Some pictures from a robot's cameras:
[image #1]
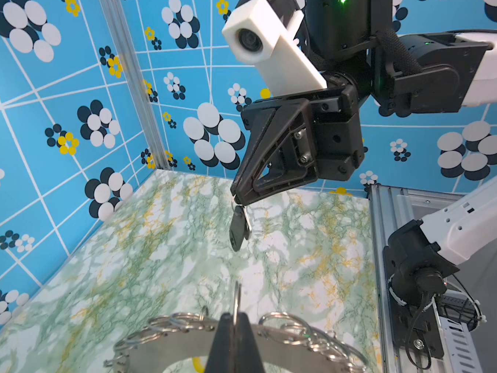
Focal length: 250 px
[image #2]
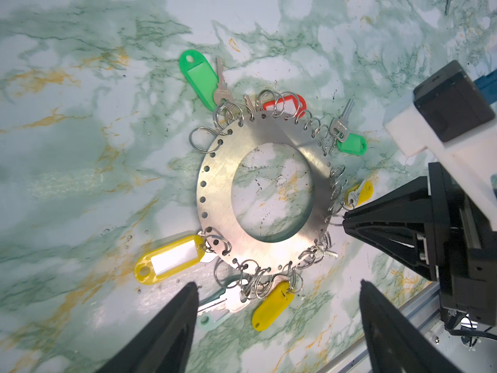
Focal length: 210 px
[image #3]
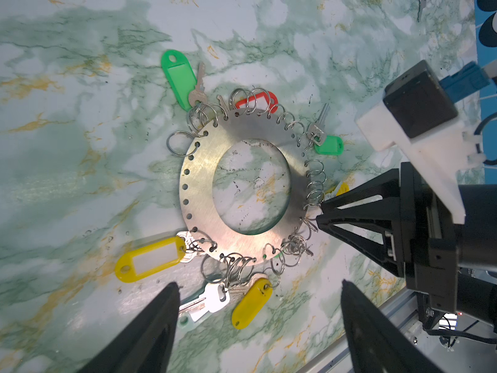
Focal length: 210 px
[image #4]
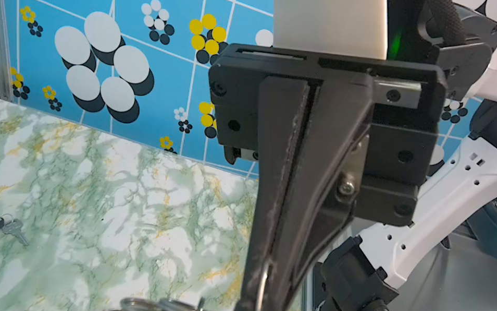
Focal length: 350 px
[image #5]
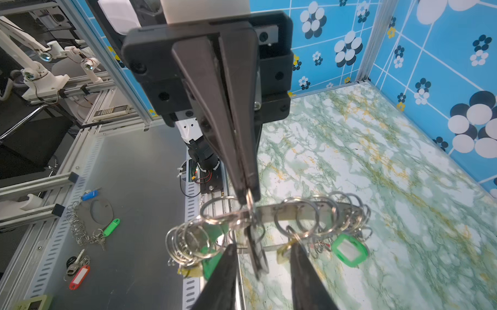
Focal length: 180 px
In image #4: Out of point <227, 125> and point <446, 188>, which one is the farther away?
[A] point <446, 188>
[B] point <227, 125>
A
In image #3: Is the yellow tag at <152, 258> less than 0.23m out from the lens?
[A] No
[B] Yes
B
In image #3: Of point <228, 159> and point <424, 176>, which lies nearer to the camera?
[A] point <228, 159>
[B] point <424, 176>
B
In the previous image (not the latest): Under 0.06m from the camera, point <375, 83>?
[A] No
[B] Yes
A
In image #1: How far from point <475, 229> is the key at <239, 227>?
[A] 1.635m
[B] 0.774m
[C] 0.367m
C
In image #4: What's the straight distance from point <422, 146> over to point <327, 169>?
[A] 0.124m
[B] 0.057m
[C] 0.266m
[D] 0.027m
B
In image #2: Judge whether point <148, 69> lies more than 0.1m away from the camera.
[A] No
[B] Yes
B
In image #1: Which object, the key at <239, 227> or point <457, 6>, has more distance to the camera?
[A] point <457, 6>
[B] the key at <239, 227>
A
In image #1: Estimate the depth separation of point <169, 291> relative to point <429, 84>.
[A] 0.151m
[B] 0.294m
B
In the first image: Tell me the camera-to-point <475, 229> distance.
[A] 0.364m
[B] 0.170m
A
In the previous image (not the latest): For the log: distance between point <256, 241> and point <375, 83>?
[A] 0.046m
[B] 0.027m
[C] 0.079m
C
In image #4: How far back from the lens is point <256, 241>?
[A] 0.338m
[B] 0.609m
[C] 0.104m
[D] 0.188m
C
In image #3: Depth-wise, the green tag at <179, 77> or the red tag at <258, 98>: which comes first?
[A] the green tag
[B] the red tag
A
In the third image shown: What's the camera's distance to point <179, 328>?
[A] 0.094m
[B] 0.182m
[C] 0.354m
B
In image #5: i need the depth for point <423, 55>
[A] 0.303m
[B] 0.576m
B
